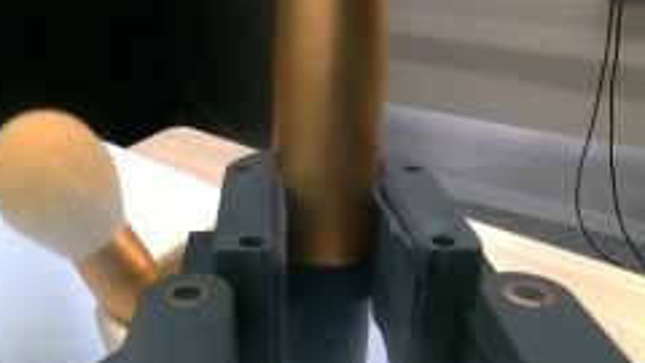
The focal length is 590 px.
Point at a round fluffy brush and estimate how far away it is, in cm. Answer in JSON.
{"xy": [52, 173], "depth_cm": 19.4}
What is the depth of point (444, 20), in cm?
141.9
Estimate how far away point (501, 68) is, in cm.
138.0
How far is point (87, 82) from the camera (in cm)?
110.3
